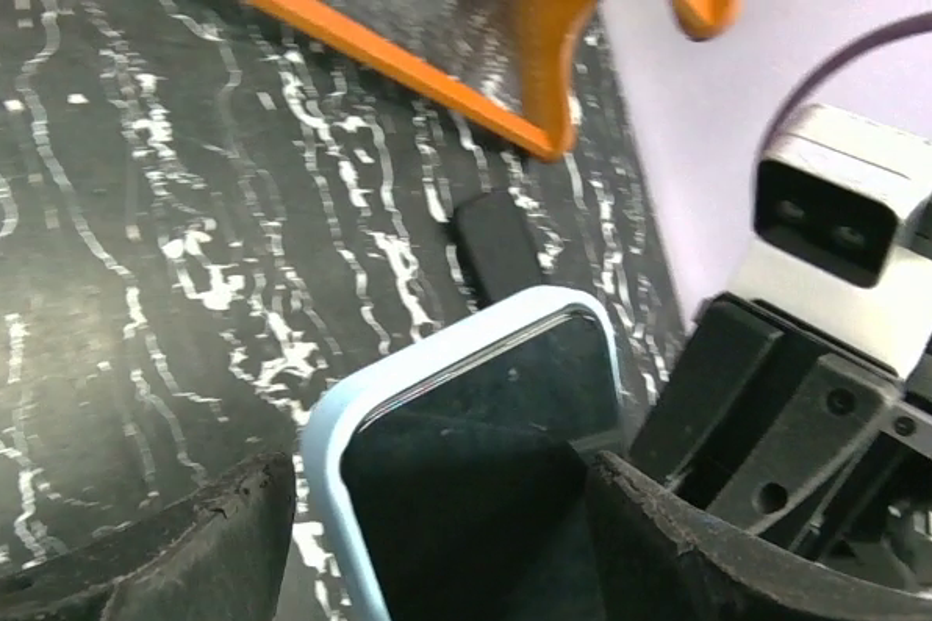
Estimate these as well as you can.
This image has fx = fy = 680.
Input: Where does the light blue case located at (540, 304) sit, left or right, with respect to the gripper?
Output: right
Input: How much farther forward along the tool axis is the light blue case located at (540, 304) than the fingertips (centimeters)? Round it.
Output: 2 centimeters
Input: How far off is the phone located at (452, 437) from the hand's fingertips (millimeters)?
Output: 23 millimeters
